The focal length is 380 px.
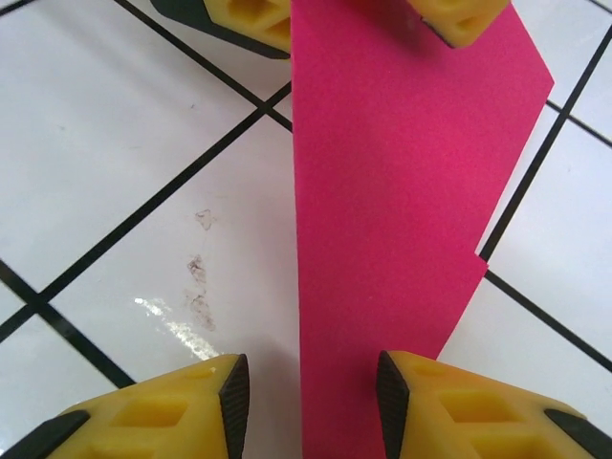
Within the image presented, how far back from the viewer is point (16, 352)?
0.101 meters

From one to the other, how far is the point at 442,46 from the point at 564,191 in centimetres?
8.9

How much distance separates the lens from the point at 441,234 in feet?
0.408

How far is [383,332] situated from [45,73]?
149 millimetres

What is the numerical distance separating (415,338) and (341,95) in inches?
2.91

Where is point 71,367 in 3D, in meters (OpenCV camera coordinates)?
(-0.064, 0.036, 0.101)

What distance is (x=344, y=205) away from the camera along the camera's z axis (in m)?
0.094

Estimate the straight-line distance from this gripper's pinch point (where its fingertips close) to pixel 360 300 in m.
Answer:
0.023

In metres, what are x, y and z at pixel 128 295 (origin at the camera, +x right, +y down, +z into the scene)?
(-0.052, 0.018, 0.111)

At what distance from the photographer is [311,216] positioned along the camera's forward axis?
88 millimetres

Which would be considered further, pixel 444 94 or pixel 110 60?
pixel 110 60

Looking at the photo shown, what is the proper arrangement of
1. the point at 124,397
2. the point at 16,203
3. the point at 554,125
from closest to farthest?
the point at 124,397, the point at 16,203, the point at 554,125

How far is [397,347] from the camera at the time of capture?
0.110m

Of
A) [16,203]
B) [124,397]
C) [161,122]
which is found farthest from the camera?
[161,122]

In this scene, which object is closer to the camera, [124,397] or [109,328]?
[124,397]

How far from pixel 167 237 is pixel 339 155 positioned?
6.3 centimetres

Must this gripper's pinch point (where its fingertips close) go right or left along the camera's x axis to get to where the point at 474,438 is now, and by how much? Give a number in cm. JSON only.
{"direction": "right", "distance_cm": 2.4}

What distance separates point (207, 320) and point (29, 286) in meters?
0.052

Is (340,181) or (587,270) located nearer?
(340,181)

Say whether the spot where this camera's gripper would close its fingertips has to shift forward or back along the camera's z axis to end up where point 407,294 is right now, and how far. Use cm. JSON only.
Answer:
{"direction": "forward", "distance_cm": 2.0}

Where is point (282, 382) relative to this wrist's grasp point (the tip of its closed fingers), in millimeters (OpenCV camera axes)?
(-9, 9, 16)

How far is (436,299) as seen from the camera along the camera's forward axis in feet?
0.396

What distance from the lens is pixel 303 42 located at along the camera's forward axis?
7.8 cm

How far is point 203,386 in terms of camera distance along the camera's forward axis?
73 mm

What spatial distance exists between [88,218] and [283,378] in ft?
0.256

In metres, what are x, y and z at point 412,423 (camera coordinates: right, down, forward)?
(0.019, 0.034, 0.068)

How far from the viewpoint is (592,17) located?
0.697 ft
